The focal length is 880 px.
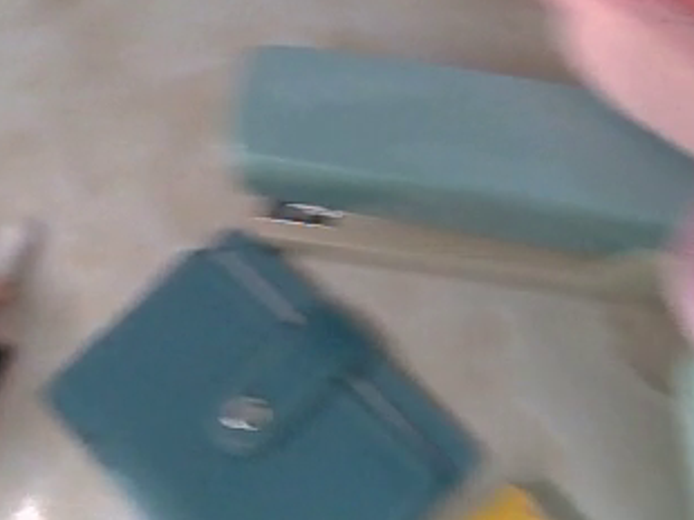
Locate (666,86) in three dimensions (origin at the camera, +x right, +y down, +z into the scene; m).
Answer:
(0.066, -0.036, 0.195)

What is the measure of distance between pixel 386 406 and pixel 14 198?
0.152m

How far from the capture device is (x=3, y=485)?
0.873 feet

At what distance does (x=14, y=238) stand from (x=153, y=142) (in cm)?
5.8

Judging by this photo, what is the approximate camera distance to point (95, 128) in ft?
1.004

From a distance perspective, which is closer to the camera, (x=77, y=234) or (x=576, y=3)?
(x=576, y=3)

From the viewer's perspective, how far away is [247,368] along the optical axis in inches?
9.95

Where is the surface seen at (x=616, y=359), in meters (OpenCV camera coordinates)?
(0.074, 0.028, 0.254)

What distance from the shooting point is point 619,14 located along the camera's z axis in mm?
198

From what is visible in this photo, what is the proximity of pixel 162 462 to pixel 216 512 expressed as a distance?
0.022 m

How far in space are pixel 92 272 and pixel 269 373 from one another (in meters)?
0.078

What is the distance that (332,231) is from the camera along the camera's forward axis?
272mm

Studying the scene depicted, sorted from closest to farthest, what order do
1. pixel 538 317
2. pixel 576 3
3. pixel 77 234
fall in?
pixel 576 3
pixel 538 317
pixel 77 234

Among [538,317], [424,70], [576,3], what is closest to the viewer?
[576,3]

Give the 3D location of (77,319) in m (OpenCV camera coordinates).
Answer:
(-0.089, 0.020, 0.282)

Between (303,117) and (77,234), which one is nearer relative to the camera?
(303,117)

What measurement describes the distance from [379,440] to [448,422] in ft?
0.069

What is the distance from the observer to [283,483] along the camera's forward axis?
241 mm

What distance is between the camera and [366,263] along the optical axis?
274 mm

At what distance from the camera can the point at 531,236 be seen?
0.770 feet

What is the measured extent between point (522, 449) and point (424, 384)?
0.032 m

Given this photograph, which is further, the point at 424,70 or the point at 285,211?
the point at 285,211

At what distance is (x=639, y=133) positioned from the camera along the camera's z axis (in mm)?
225
